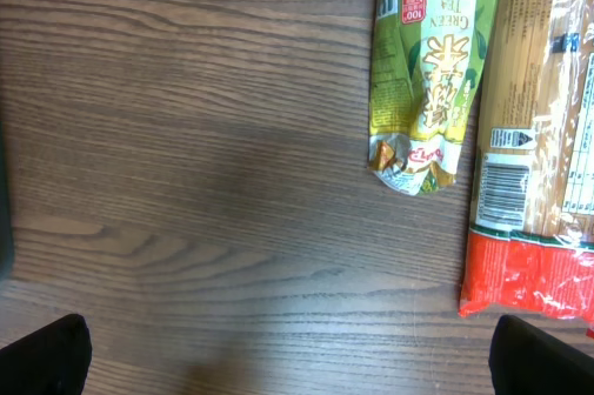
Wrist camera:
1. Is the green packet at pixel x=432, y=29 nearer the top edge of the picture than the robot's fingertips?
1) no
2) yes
2
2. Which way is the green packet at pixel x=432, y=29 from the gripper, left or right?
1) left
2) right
2
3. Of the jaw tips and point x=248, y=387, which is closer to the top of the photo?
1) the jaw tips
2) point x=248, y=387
1
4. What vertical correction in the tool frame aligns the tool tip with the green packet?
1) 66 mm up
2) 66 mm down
1
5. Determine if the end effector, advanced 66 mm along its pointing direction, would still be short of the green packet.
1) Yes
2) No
1
